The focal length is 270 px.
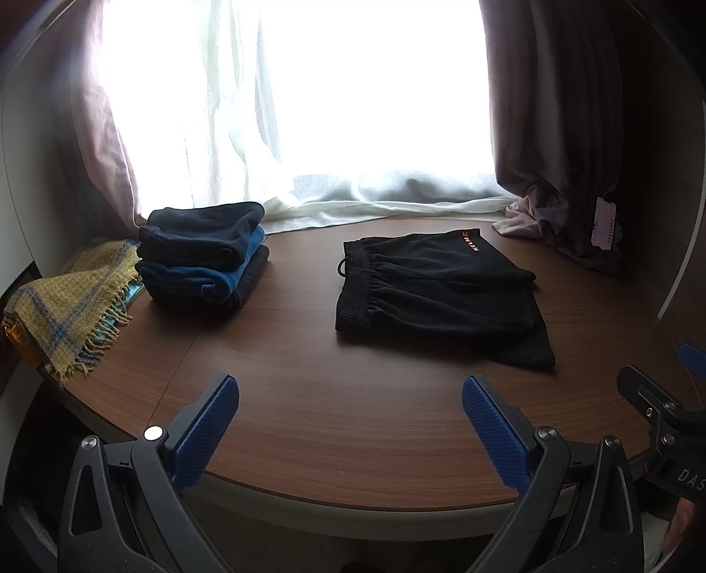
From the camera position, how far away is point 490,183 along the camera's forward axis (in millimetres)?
647

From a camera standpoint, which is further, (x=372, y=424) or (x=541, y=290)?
(x=541, y=290)

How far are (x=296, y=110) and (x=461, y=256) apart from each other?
52.9cm

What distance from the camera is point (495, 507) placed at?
169 mm

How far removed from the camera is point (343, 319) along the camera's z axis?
35.0 centimetres

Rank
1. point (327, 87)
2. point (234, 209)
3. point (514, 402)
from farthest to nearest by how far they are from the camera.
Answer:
point (327, 87), point (234, 209), point (514, 402)

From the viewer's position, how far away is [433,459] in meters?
0.223

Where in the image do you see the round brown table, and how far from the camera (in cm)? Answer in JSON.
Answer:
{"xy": [309, 397], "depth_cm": 29.6}

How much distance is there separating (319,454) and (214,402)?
19.4 cm

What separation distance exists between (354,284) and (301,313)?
93mm

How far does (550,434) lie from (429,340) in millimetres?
290

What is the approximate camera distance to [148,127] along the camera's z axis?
1.788 ft

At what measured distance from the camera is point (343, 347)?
1.162 feet

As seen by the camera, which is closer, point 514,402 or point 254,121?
point 514,402

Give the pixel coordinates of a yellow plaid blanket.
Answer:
[66,300]

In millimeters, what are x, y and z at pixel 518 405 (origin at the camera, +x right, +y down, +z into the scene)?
(196, 126, 251)

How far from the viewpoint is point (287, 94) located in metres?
0.523

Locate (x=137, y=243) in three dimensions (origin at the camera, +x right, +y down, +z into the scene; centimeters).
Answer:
(-61.7, -15.6, 59.9)

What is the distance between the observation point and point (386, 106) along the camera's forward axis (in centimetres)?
53.8
